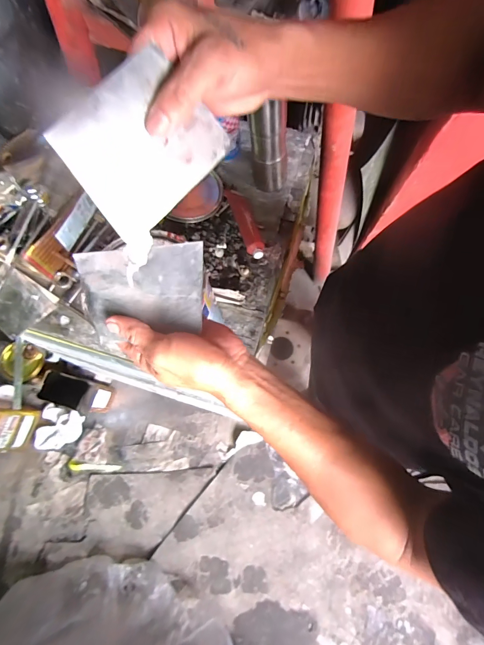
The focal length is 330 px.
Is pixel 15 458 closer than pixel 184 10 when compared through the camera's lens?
No

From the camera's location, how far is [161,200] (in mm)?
270

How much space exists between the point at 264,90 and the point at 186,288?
0.183 m

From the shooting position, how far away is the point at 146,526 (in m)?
1.207

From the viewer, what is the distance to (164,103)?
23.4 cm

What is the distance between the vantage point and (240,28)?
235 millimetres

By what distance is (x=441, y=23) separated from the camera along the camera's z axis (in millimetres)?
280

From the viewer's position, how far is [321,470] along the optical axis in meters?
0.315

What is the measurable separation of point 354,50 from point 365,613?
5.063ft

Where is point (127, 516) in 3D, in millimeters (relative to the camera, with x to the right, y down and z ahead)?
(-421, 712, 1211)

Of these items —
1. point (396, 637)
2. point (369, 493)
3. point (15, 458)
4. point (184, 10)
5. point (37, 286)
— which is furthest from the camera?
point (15, 458)

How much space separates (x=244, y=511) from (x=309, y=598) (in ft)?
1.171

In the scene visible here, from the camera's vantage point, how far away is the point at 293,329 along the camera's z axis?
1.308 m

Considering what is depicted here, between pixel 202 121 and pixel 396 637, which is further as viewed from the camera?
pixel 396 637

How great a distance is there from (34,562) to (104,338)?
1.319m

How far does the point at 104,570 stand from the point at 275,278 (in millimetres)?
1199

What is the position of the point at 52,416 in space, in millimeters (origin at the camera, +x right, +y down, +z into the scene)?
(-744, 368, 1296)

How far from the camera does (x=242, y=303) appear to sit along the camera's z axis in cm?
63.6

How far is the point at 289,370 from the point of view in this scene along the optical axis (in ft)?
4.259

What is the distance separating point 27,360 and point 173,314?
1106 mm

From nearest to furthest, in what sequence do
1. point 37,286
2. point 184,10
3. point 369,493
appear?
point 184,10, point 369,493, point 37,286

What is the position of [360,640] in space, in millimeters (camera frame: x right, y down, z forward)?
(397, 1071, 1113)

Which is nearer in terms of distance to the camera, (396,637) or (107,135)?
(107,135)
